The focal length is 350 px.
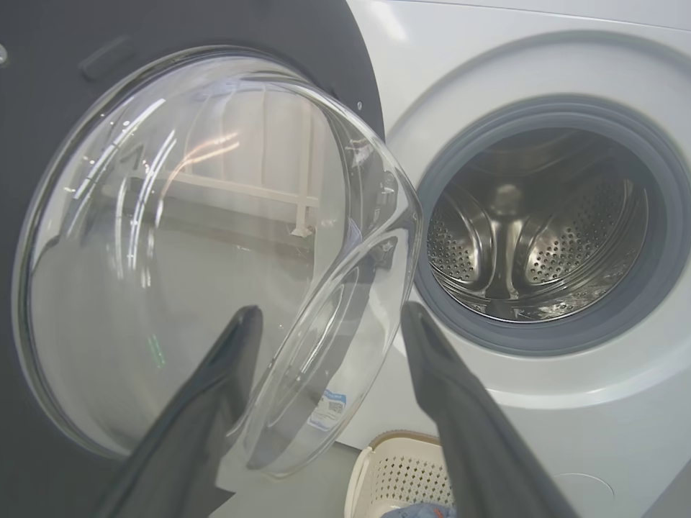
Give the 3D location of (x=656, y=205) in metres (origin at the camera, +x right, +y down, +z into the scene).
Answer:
(0.342, -0.059, 0.385)

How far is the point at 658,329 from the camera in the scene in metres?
0.426

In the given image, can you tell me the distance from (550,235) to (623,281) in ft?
0.855

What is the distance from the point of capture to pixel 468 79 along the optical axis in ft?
1.238

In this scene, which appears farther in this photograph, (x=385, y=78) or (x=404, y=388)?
(x=404, y=388)

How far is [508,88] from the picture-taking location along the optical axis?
372mm

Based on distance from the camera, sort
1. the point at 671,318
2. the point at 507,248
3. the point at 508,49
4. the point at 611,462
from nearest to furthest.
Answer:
the point at 508,49 < the point at 671,318 < the point at 611,462 < the point at 507,248

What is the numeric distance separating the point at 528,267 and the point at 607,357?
28.3 centimetres

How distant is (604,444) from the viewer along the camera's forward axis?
483 mm

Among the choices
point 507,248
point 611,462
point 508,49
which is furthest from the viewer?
point 507,248

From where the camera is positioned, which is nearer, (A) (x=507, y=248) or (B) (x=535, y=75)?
(B) (x=535, y=75)

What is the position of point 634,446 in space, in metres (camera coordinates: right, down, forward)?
(0.387, 0.251, 0.471)

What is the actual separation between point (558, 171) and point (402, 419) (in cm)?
49.6

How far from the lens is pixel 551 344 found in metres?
0.473

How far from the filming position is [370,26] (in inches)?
15.38

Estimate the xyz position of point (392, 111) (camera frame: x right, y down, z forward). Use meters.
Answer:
(0.054, -0.170, 0.406)

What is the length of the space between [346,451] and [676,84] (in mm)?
679

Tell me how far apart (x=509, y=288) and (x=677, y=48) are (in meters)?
0.484

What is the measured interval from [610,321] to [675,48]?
302 mm

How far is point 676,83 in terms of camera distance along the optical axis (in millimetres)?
333

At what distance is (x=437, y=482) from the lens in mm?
543

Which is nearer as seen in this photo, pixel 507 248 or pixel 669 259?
pixel 669 259

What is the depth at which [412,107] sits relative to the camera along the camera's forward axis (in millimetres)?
402
